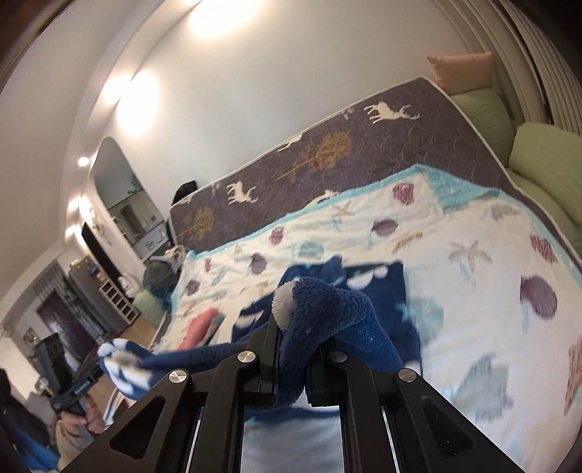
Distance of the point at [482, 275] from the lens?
approx. 32.5 cm
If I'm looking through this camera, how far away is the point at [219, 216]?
approx. 135.8 cm
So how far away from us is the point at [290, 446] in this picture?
approx. 22.7 cm
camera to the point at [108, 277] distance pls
approx. 317.3 cm
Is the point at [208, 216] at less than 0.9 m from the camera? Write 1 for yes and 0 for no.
0
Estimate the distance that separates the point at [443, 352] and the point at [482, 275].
approx. 20.0 cm
